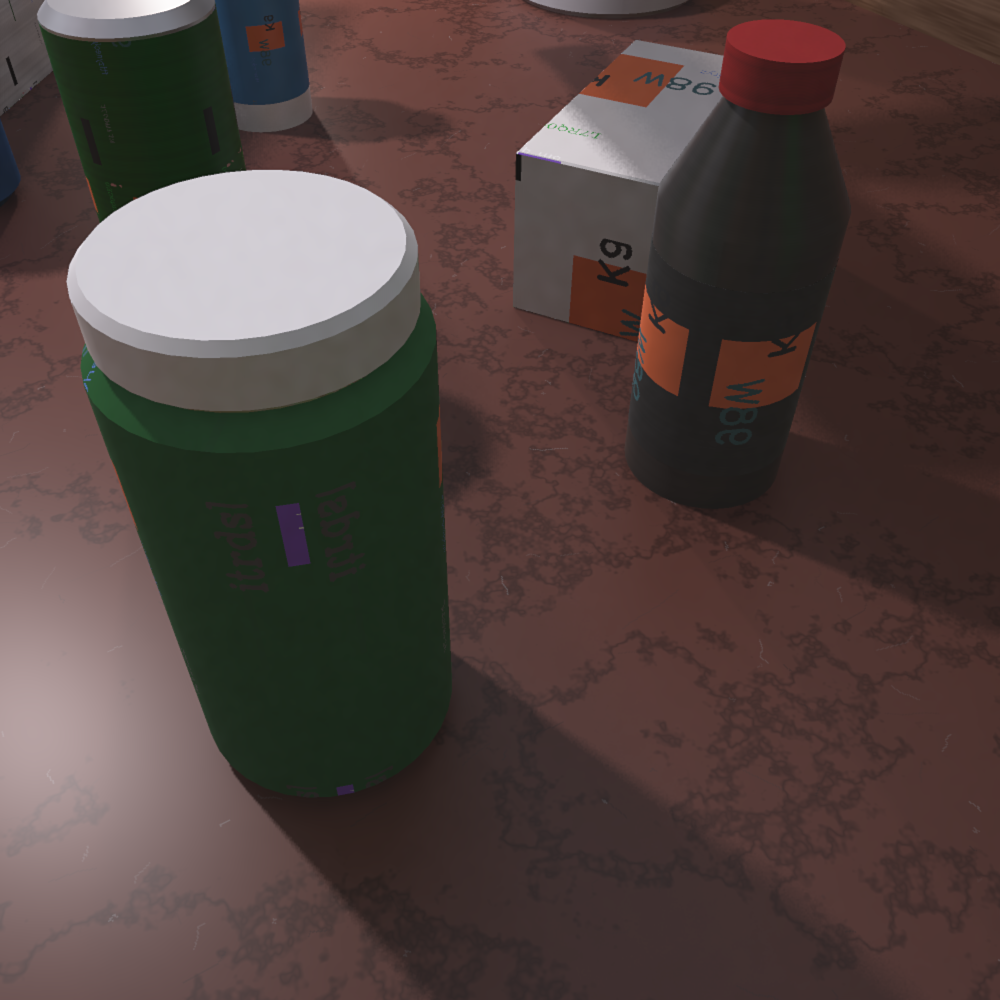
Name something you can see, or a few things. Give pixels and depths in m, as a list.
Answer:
- bottle (739,272): 0.271 m

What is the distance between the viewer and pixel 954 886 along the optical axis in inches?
9.56

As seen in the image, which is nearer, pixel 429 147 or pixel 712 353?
pixel 712 353

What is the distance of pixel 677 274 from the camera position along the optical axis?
283 millimetres

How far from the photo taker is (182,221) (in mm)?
184

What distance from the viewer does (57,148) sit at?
20.56 inches

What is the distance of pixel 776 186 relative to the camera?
10.24 inches

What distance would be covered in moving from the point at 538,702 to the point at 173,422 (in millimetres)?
147

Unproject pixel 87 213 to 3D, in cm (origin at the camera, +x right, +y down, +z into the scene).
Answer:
(-19.8, -13.8, 47.4)

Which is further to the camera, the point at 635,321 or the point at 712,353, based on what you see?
the point at 635,321

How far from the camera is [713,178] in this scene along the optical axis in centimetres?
26.5

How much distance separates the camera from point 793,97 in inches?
9.79

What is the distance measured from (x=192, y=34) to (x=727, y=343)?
7.32 inches

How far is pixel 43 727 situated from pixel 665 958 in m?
0.176

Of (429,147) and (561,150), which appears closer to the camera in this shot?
(561,150)

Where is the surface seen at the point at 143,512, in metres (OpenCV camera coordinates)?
(-0.069, 0.002, 0.191)

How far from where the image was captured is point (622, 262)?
0.381 metres

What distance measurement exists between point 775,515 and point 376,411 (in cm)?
19.6
